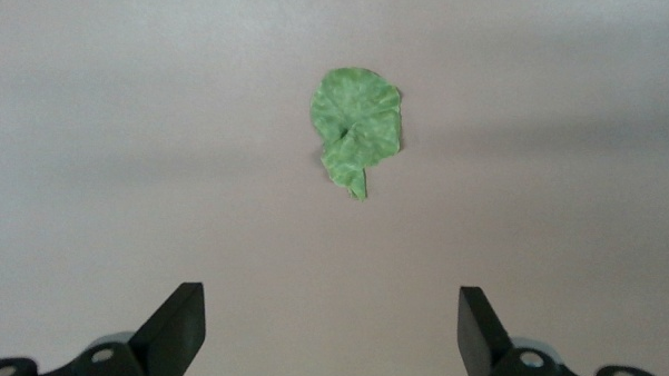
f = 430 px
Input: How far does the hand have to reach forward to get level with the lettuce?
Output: The lettuce is 31.1 cm ahead.
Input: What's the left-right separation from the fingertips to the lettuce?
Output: Close to 0.7 cm to the right.
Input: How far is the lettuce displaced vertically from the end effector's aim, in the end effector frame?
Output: Moving 5.4 cm up aligns it.
